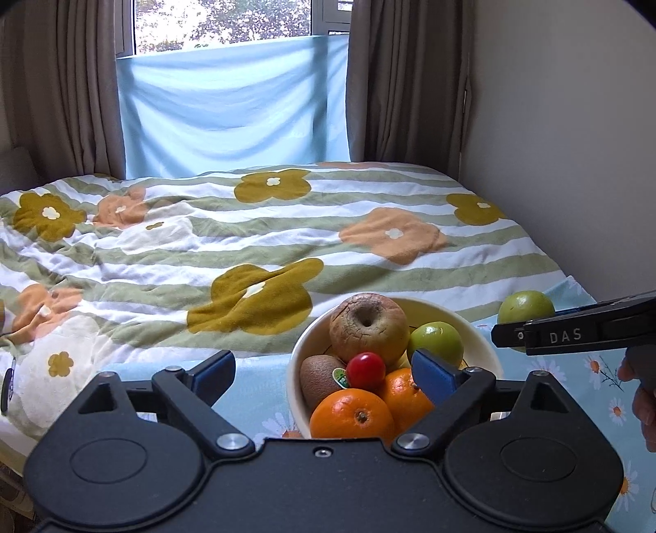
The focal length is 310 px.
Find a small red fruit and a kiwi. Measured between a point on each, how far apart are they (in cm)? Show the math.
Small red fruit: at (365, 371), depth ≈ 22.0 cm
Kiwi: at (317, 383), depth ≈ 23.4 cm
Offset across the image ≈ 3.8 cm
Depth offset = 23.4 − 22.0 = 1.4 cm
Straight-line distance = √(offset across the image² + depth offset²) = √(3.8² + 1.4²) = 4.0 cm
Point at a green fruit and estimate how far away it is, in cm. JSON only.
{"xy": [438, 337], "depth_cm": 25.0}
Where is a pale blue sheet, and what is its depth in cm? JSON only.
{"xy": [263, 102], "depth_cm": 121.4}
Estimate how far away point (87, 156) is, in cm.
100.5
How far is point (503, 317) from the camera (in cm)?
21.1
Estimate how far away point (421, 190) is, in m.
1.033
